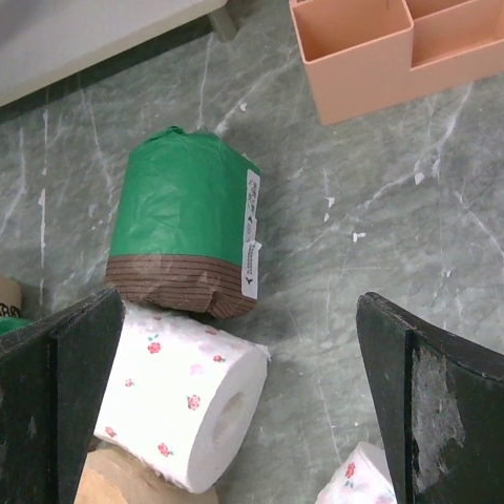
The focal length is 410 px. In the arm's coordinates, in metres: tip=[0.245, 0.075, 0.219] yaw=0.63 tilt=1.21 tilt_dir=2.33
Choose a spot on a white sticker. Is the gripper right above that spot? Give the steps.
White sticker: pixel (250, 251)
Where the gripper would land: (335, 343)
Offset right in the picture ≈ -0.055 m
Offset up in the picture ≈ 0.069 m
Picture right, in the arm's axes = (cos(yaw), sin(yaw)) = (cos(0.63), sin(0.63)) = (0.808, 0.589)
Picture up, in the arm's axes = (-sin(yaw), cos(yaw)) = (-0.589, 0.808)
Move = offset right × picture right + offset up × picture up = -0.055 × (0.808, 0.589) + 0.069 × (-0.589, 0.808) = (-0.085, 0.023) m
Target = tip + move = (0.245, 0.075) + (-0.085, 0.023) = (0.160, 0.098) m
Length of the move = √((-0.085)² + 0.023²) = 0.088 m
Lined up (within 0.02 m)? 0.088 ≥ 0.02, so no
